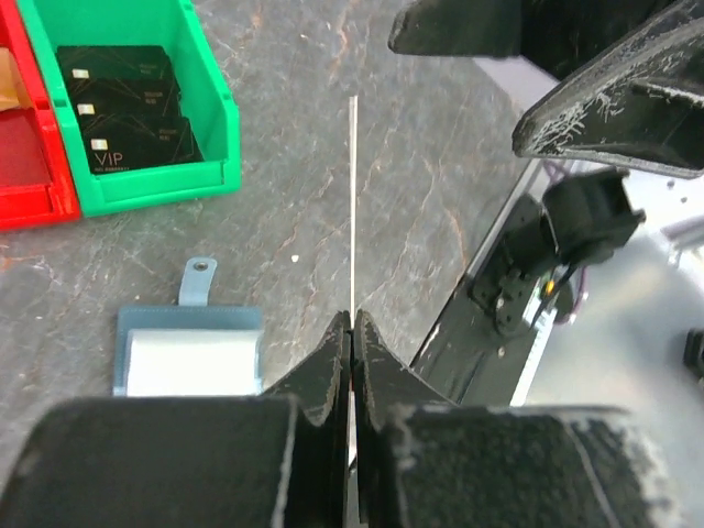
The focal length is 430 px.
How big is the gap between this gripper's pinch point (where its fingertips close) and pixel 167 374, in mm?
211

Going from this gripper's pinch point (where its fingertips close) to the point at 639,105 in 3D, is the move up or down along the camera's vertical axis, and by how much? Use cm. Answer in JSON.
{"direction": "up", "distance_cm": 6.7}

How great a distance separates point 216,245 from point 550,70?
28.7 cm

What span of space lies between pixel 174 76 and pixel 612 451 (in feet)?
1.493

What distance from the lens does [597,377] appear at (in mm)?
522

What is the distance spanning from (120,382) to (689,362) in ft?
2.304

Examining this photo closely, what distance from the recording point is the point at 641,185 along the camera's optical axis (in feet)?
2.223

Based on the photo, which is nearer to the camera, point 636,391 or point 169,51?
point 169,51

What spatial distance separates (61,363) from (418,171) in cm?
39.9

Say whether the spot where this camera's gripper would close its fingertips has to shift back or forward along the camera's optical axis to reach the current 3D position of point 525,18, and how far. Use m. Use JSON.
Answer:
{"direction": "forward", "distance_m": 0.032}

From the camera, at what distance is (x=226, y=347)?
1.061ft

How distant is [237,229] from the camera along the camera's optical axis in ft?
1.270

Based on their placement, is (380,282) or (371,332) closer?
(371,332)

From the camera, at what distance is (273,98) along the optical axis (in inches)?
18.02

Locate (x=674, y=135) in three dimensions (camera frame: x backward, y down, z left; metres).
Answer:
(-0.145, -0.044, -0.108)

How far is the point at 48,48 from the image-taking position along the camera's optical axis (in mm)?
286

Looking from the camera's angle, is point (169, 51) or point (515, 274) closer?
point (169, 51)

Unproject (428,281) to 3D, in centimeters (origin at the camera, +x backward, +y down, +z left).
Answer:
(-46.4, 1.7, -7.5)

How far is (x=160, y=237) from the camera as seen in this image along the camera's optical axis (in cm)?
35.4

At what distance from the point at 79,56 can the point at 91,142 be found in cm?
8.2

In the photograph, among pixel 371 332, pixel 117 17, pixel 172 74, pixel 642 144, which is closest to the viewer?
pixel 371 332

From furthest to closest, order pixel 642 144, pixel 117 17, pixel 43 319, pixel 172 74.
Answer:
pixel 172 74
pixel 117 17
pixel 43 319
pixel 642 144

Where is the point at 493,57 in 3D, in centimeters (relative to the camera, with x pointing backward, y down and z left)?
(-18.7, -9.1, -5.9)

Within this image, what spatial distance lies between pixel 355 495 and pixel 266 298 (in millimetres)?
323

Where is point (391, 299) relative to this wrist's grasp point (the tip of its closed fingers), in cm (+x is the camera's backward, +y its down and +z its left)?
(-28.5, 1.5, -3.5)

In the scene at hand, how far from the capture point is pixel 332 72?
0.511 m

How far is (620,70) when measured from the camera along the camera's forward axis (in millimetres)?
111
